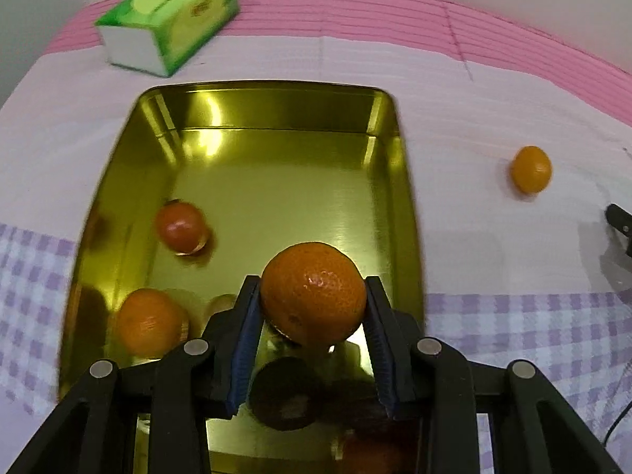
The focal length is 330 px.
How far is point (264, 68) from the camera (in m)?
0.277
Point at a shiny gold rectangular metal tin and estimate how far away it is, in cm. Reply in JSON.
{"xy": [384, 181], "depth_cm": 21.9}
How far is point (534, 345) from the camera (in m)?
0.165
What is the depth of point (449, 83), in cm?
27.7
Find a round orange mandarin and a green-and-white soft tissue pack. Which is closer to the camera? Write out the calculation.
Round orange mandarin: at (314, 300), depth ≈ 9.6 cm
Green-and-white soft tissue pack: at (170, 20), depth ≈ 23.5 cm
Depths: 9.6 < 23.5
Closer: round orange mandarin
